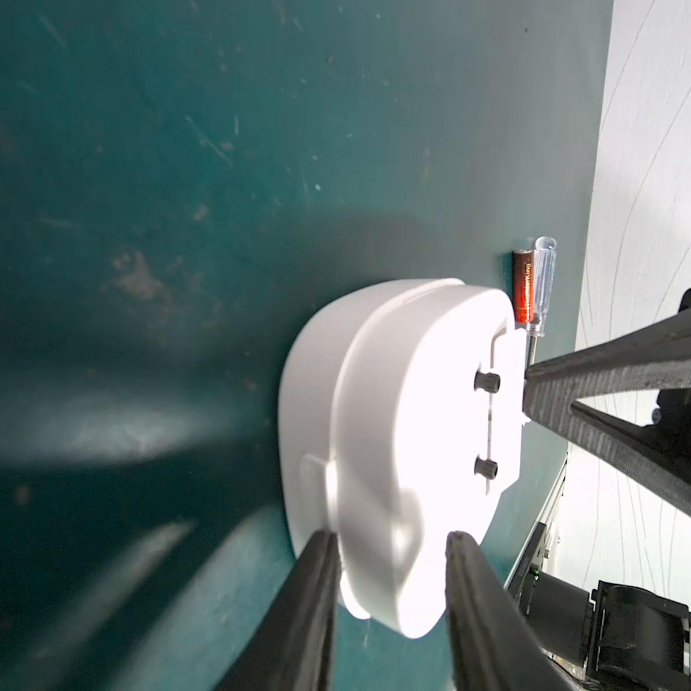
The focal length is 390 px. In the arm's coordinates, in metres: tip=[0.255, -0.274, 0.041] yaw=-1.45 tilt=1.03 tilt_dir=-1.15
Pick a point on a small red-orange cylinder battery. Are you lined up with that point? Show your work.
Small red-orange cylinder battery: pixel (522, 257)
Where the gripper would land if lowered straight down: (394, 555)
Gap right in the image ≈ 0.201 m
Gap up in the image ≈ 0.062 m
Image right, in the arm's axes = (cos(yaw), sin(yaw)) = (cos(-1.45), sin(-1.45)) = (0.121, -0.993)
Image up, in the arm's axes = (-sin(yaw), cos(yaw)) = (0.993, 0.121)
Move = gap right × image right + gap up × image up = 0.201 × (0.121, -0.993) + 0.062 × (0.993, 0.121) = (0.086, -0.192) m
New position = tip + move = (0.255, -0.274) + (0.086, -0.192) = (0.341, -0.466) m
Distance to move = √(0.086² + (-0.192)²) = 0.210 m
Lined up (within 0.02 m)? 0.210 ≥ 0.02, so no
